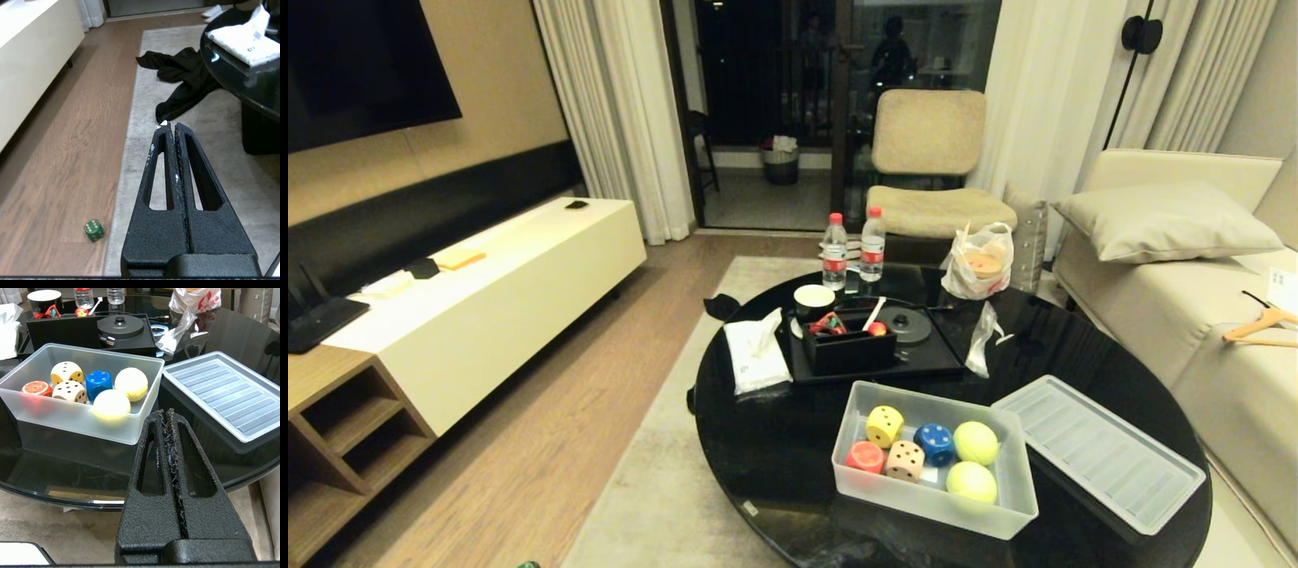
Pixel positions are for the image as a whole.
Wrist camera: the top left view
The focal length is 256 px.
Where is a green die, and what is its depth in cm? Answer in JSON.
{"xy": [93, 229], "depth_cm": 76.6}
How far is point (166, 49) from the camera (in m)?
1.708
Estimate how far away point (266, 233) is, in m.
0.728
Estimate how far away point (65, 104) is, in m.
1.369
